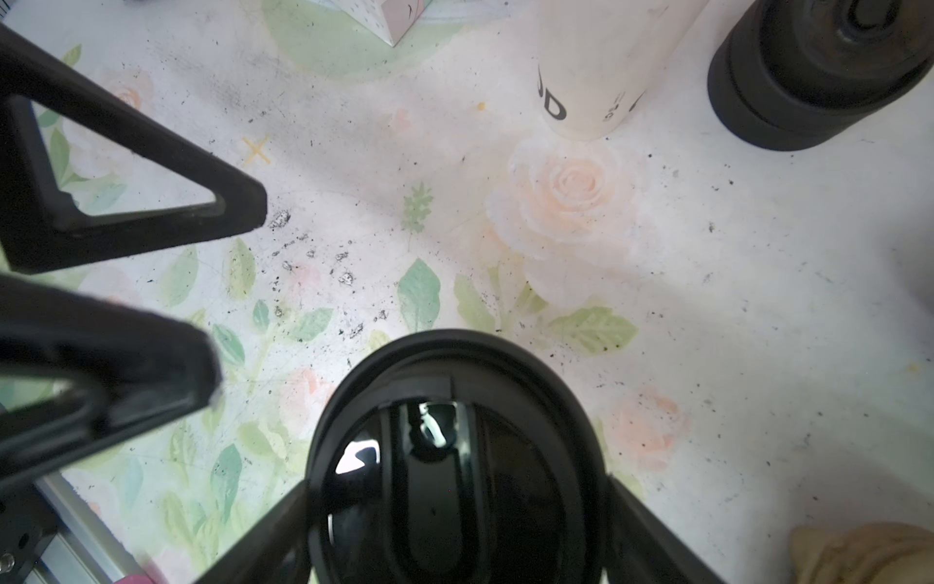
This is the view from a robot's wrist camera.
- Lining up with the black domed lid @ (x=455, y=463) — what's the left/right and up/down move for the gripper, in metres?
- Left: 0.001 m, up: 0.017 m
